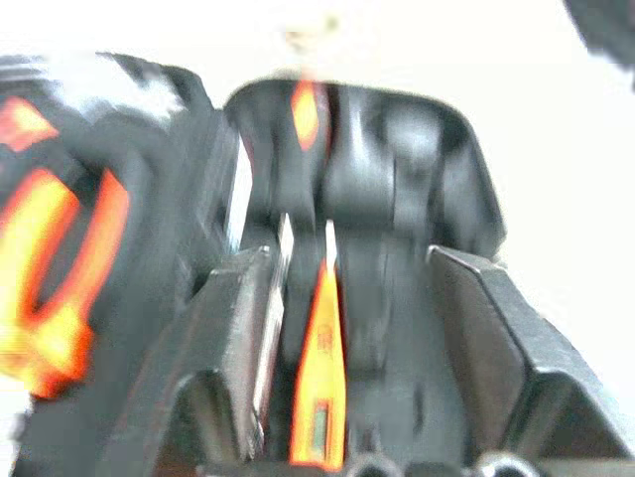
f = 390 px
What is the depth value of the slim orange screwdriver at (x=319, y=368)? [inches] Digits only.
5.5
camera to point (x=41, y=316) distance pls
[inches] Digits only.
5.3
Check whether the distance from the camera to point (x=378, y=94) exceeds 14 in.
No
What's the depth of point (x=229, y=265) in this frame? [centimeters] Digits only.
8.2
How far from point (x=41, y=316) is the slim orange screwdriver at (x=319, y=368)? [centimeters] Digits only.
9.9
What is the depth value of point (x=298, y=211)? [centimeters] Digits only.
17.1
